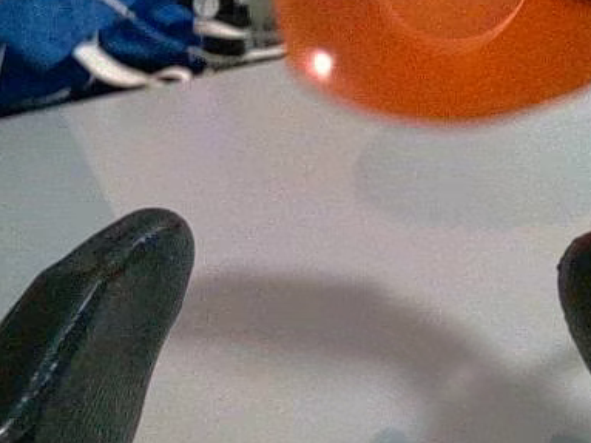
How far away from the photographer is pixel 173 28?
38.43 inches

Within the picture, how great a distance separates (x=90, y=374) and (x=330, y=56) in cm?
30.4

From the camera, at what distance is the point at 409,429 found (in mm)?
272

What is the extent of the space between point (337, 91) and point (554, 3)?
0.122 meters

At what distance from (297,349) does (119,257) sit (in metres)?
0.252

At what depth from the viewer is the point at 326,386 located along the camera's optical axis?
30.0 cm

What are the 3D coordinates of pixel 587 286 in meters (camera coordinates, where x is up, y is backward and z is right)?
(-0.010, -0.094, 0.044)

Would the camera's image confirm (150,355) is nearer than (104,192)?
Yes

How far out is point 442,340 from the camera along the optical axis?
1.050ft

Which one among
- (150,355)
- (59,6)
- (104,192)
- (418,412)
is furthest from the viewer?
(59,6)

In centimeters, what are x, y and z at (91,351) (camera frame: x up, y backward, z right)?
(-1.4, -7.1, -2.2)

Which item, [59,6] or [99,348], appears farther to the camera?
[59,6]

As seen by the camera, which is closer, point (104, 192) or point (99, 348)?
point (99, 348)

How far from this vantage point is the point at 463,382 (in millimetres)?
293

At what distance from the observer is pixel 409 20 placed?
361 millimetres

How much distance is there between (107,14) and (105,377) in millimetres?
909

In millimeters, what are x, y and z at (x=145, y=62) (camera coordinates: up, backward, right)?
(232, -930, -218)

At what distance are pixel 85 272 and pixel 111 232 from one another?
14 millimetres

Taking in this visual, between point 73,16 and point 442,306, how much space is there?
727 millimetres

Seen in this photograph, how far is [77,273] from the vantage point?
0.078 metres

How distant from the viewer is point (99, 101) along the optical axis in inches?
31.52

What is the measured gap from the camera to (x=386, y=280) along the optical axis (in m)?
0.370

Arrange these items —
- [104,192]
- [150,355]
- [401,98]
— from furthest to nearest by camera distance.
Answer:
[104,192], [401,98], [150,355]
